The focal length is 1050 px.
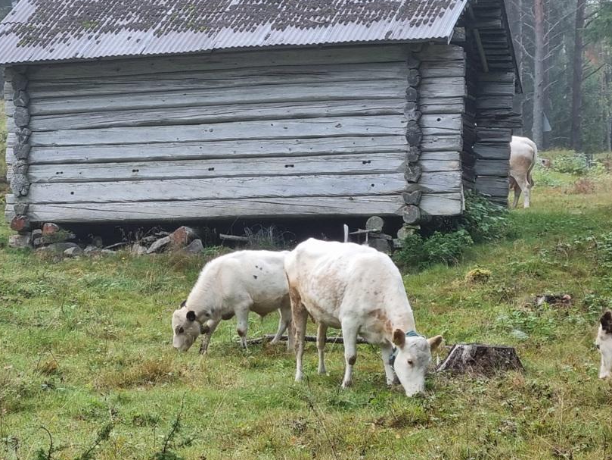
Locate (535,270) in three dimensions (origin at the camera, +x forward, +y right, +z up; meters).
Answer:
(15.40, 3.35, -0.59)

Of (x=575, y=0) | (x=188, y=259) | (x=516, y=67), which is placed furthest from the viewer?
(x=575, y=0)

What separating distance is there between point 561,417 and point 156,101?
12.6 metres

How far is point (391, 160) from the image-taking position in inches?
707

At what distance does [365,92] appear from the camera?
18132 millimetres

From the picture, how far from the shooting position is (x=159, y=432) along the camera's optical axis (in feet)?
27.2

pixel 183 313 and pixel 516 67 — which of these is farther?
pixel 516 67

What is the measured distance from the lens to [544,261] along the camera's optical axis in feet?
52.0

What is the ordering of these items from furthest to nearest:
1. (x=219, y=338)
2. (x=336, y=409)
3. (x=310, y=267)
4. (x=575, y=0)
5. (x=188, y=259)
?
(x=575, y=0)
(x=188, y=259)
(x=219, y=338)
(x=310, y=267)
(x=336, y=409)

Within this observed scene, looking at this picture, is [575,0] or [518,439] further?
[575,0]

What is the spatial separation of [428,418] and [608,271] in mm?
7852

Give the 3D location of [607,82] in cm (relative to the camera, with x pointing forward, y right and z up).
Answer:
(6027, 1726, 840)

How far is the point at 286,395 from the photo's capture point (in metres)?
9.65

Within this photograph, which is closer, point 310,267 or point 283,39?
point 310,267

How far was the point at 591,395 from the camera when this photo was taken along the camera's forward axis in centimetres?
883

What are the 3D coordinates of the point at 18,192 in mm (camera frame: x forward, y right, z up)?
(19544, -5366, 706)

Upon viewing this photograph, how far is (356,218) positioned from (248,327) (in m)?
5.54

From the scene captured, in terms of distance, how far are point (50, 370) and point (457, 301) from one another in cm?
594

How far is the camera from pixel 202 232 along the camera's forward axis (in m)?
19.4

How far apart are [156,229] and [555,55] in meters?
39.2

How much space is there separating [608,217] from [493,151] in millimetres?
3094

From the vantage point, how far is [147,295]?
1539 centimetres

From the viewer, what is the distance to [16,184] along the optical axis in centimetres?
1945
